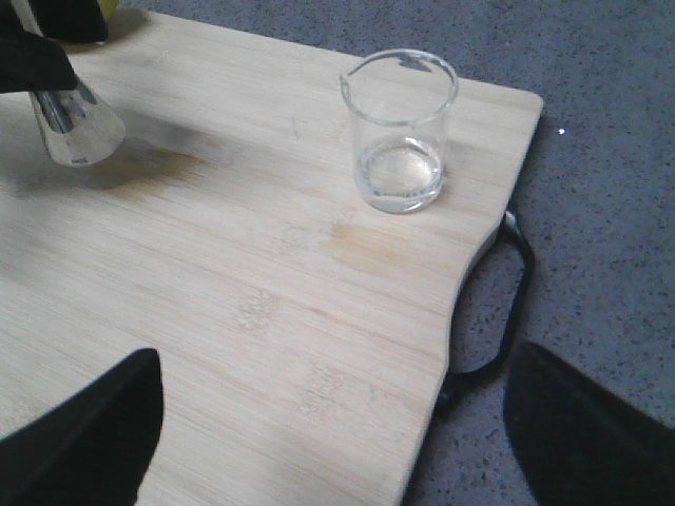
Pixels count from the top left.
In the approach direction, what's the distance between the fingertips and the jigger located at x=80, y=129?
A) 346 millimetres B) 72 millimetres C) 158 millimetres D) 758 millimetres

C

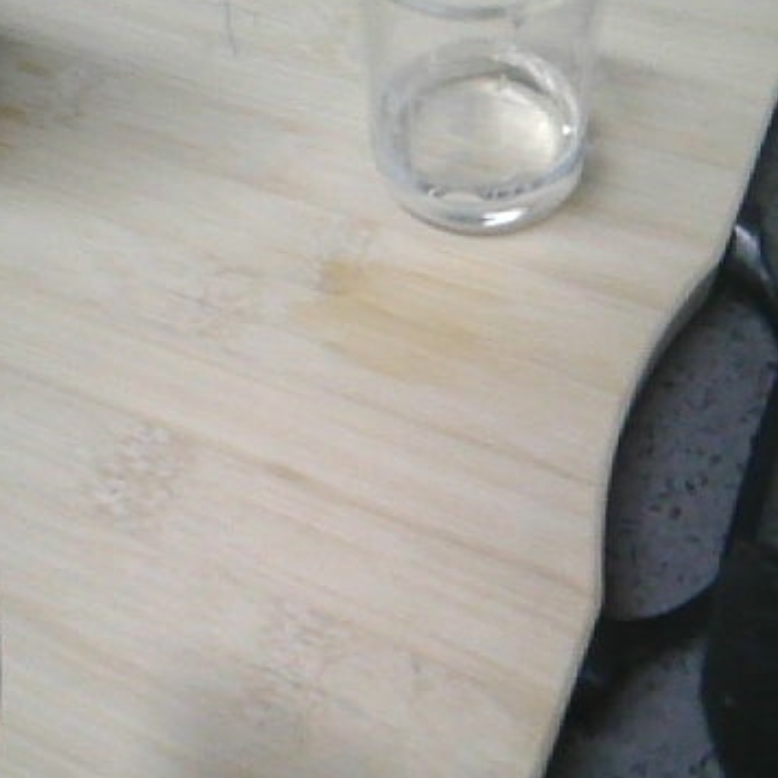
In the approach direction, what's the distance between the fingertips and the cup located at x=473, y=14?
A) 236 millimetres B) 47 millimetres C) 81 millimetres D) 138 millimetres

C

